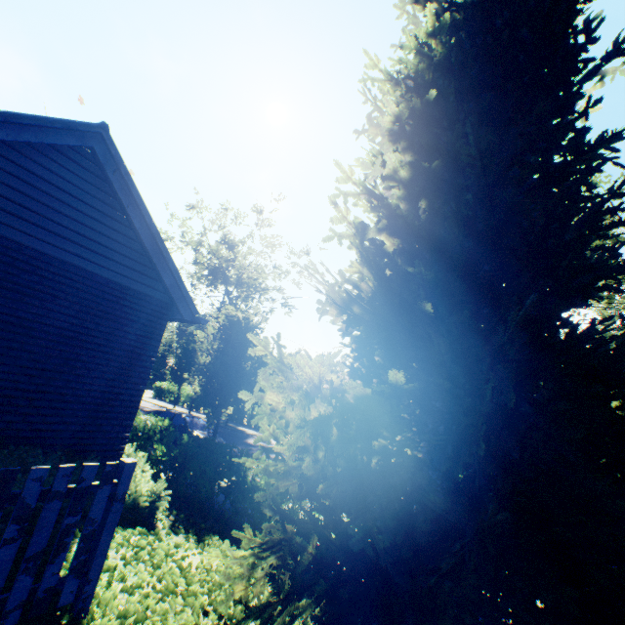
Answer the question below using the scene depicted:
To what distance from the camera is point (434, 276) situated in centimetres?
423

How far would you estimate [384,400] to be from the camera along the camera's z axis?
3248 millimetres

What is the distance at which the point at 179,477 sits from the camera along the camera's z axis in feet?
31.2

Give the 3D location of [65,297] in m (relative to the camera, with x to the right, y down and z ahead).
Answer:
(-4.16, -0.26, 5.27)

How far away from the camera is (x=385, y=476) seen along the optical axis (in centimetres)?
397

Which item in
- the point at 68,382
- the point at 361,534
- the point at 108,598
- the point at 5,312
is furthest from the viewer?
the point at 68,382

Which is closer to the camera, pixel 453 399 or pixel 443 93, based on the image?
pixel 453 399

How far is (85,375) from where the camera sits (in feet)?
18.2

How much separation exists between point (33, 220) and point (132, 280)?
5.68ft

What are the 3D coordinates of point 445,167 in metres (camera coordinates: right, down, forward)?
(2.08, -2.27, 4.88)

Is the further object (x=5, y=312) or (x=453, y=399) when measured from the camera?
(x=5, y=312)

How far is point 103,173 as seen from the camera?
18.5 ft

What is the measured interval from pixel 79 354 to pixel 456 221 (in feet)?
20.8

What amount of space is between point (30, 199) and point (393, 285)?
5770mm

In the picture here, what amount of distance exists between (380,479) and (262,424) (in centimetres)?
251

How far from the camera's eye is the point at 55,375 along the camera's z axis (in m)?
5.19

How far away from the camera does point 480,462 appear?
3.75 meters

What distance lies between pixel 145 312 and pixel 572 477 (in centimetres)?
717

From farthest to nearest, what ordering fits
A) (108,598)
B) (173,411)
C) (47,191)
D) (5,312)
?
(173,411), (47,191), (5,312), (108,598)

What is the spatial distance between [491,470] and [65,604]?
14.4 ft

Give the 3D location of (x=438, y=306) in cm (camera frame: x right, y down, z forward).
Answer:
(172, -9, 426)

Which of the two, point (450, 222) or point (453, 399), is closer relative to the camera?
point (450, 222)

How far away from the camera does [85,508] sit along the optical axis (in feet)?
16.1
